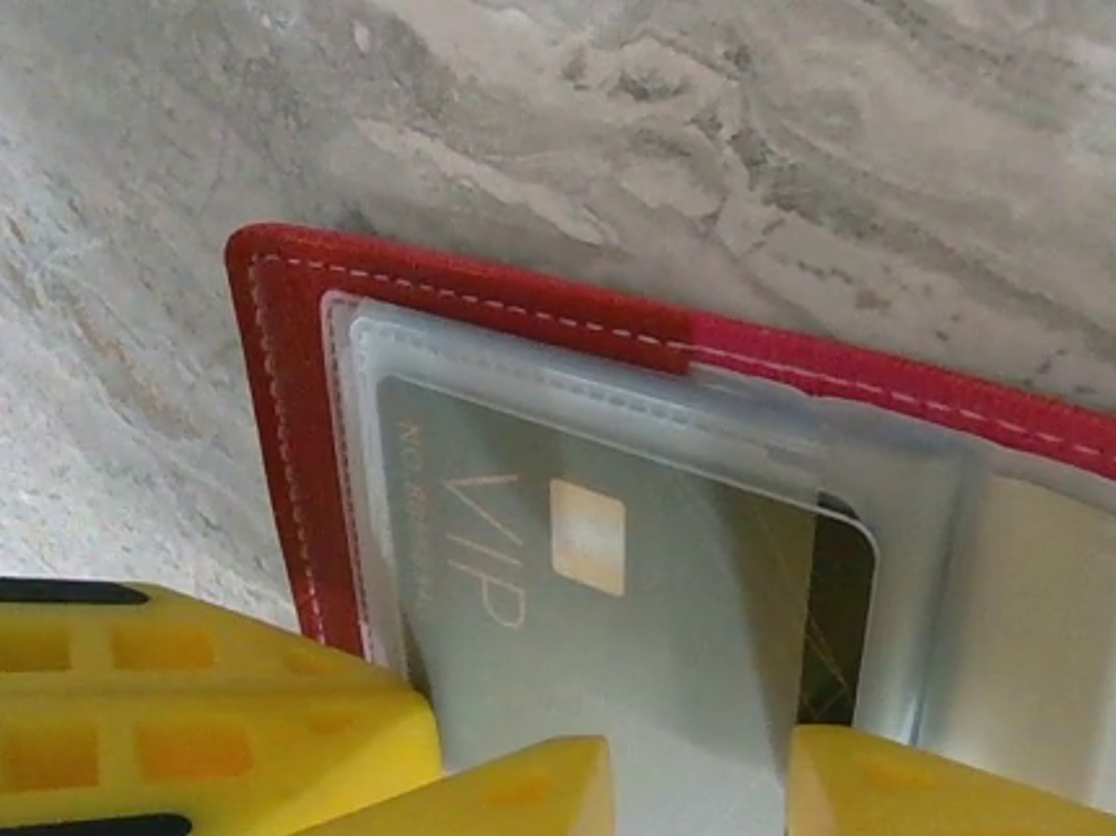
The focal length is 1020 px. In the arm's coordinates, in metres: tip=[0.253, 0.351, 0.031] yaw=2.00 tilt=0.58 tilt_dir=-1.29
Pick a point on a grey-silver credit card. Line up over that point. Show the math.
Grey-silver credit card: at (670, 611)
Going straight down, the gripper lands at: (730, 749)
Offset right in the picture ~ -0.007 m
Offset up in the picture ~ 0.014 m
Picture right, in the arm's axes = (cos(yaw), sin(yaw)) = (cos(2.00), sin(2.00)) = (-0.416, 0.909)
Picture up, in the arm's axes = (-sin(yaw), cos(yaw)) = (-0.909, -0.416)
Move = offset right * picture right + offset up * picture up = -0.007 * (-0.416, 0.909) + 0.014 * (-0.909, -0.416) = (-0.010, -0.012) m
Target = tip + move = (0.253, 0.351) + (-0.010, -0.012) = (0.243, 0.339) m
Length of the move = sqrt((-0.010)**2 + (-0.012)**2) = 0.016 m
Lined up to begin with (within 0.02 m)? 0.016 < 0.02, so yes
